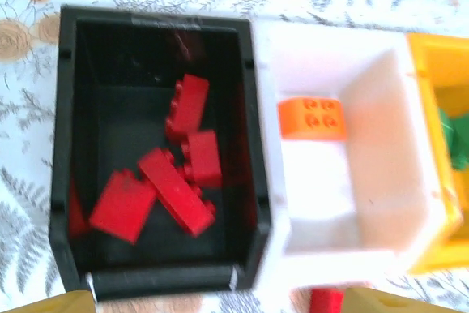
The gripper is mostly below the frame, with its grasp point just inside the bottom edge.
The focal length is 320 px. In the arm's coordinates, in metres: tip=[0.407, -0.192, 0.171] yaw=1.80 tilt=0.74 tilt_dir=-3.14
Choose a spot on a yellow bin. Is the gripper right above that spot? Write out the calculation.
Yellow bin: pixel (437, 114)
Spot straight below the gripper: (181, 287)
Error right in the picture ≈ 0.173 m
Error up in the picture ≈ 0.114 m
Picture right, in the arm's axes = (cos(yaw), sin(yaw)) = (cos(1.80), sin(1.80)) = (-0.227, 0.974)
Picture up, in the arm's axes = (-sin(yaw), cos(yaw)) = (-0.974, -0.227)
Move = error right × picture right + error up × picture up = 0.173 × (-0.227, 0.974) + 0.114 × (-0.974, -0.227) = (-0.150, 0.143) m
Goal = tip + move = (0.407, -0.192) + (-0.150, 0.143) = (0.257, -0.049) m
Distance to move = √((-0.150)² + 0.143²) = 0.207 m
Lined up (within 0.02 m)? 0.207 ≥ 0.02, so no
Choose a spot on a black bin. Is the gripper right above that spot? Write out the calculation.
Black bin: pixel (65, 114)
Spot straight below the gripper: (181, 287)
Error right in the picture ≈ -0.070 m
Error up in the picture ≈ 0.094 m
Picture right, in the arm's axes = (cos(yaw), sin(yaw)) = (cos(1.80), sin(1.80)) = (-0.227, 0.974)
Picture up, in the arm's axes = (-sin(yaw), cos(yaw)) = (-0.974, -0.227)
Move = error right × picture right + error up × picture up = -0.070 × (-0.227, 0.974) + 0.094 × (-0.974, -0.227) = (-0.076, -0.090) m
Goal = tip + move = (0.407, -0.192) + (-0.076, -0.090) = (0.331, -0.282) m
Distance to move = √((-0.076)² + (-0.090)²) = 0.118 m
Lined up (within 0.02 m)? 0.118 ≥ 0.02, so no
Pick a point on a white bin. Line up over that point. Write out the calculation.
White bin: pixel (339, 228)
Spot straight below the gripper: (181, 287)
Error right in the picture ≈ 0.140 m
Error up in the picture ≈ 0.045 m
Picture right, in the arm's axes = (cos(yaw), sin(yaw)) = (cos(1.80), sin(1.80)) = (-0.227, 0.974)
Picture up, in the arm's axes = (-sin(yaw), cos(yaw)) = (-0.974, -0.227)
Move = error right × picture right + error up × picture up = 0.140 × (-0.227, 0.974) + 0.045 × (-0.974, -0.227) = (-0.076, 0.126) m
Goal = tip + move = (0.407, -0.192) + (-0.076, 0.126) = (0.331, -0.066) m
Distance to move = √((-0.076)² + 0.126²) = 0.147 m
Lined up before moving (within 0.02 m)? 0.147 ≥ 0.02, so no
